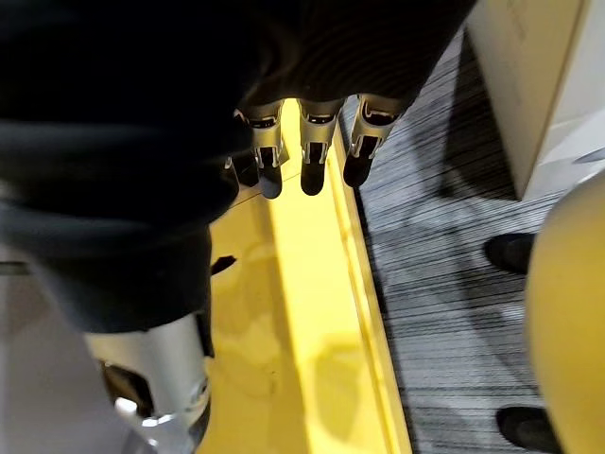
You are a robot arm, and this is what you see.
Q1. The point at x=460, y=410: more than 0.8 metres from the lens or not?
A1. No.

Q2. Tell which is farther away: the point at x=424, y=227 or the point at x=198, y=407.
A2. The point at x=424, y=227.

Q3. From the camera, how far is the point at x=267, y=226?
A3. ~0.514 metres.

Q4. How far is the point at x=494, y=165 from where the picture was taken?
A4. ~0.506 metres.

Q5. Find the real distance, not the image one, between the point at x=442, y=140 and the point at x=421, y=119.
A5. ~0.063 metres.

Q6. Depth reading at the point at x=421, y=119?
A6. ~0.575 metres.

